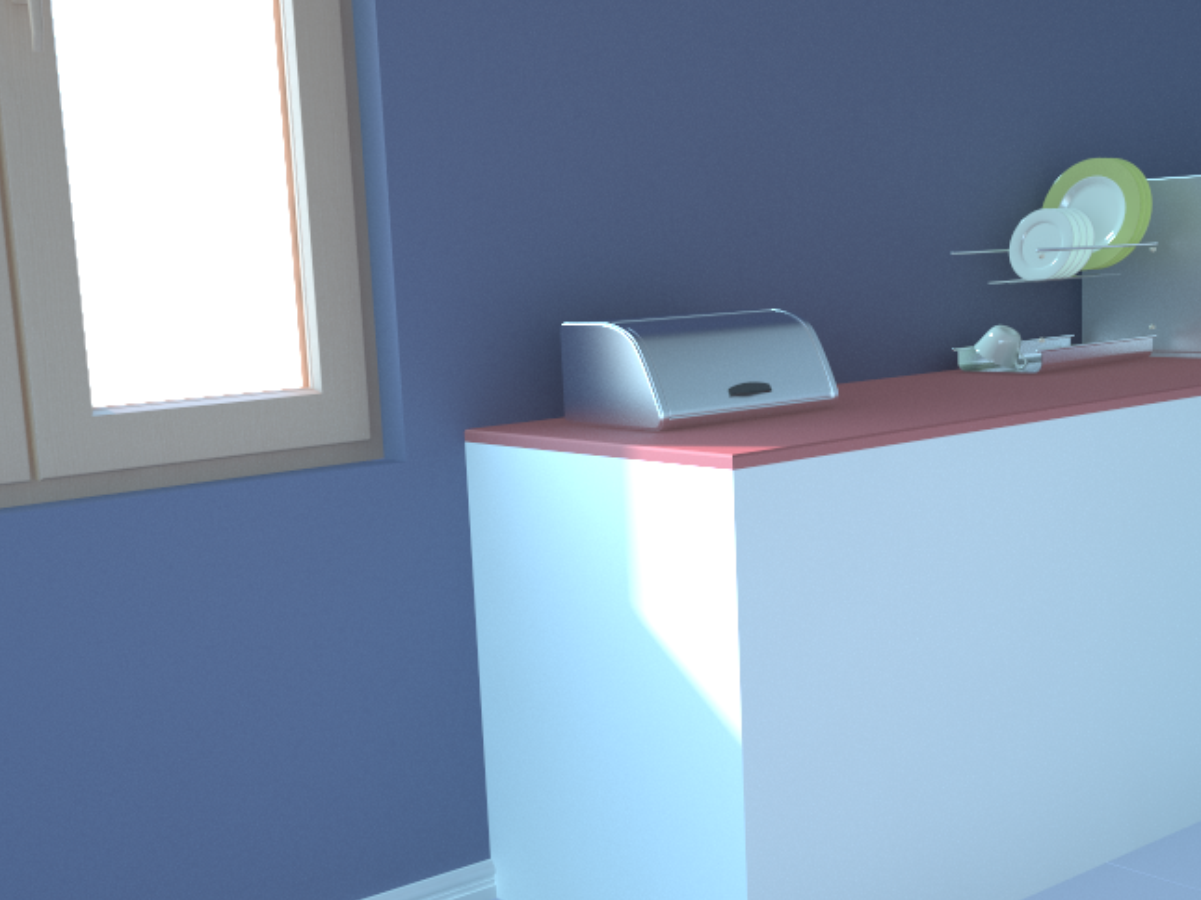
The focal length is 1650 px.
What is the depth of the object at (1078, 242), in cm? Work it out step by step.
Edge pixels: (1070, 208), (1070, 277)
Actual span: about 13.1 cm
Span in pixels = 277 - 208 = 69 px
Distance = focal length * actual span / span in pixels = 1650 * 13.1 / 69 = 313.3 cm
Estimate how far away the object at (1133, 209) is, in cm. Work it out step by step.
Edge pixels: (1121, 159), (1107, 267)
Actual span: about 21.4 cm
Span in pixels = sqrt((1121 - 1107)^2 + (267 - 159)^2) = 109 px
Distance = focal length * actual span / span in pixels = 1650 * 21.4 / 109 = 323.9 cm
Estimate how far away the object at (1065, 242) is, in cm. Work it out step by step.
Edge pixels: (1065, 208), (1064, 277)
Actual span: about 13.0 cm
Span in pixels = sqrt((1065 - 1064)^2 + (277 - 208)^2) = 69 px
Distance = focal length * actual span / span in pixels = 1650 * 13.0 / 69 = 310.9 cm
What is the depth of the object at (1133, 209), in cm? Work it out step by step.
Edge pixels: (1117, 158), (1107, 267)
Actual span: about 21.4 cm
Span in pixels = sqrt((1117 - 1107)^2 + (267 - 158)^2) = 109 px
Distance = focal length * actual span / span in pixels = 1650 * 21.4 / 109 = 323.9 cm
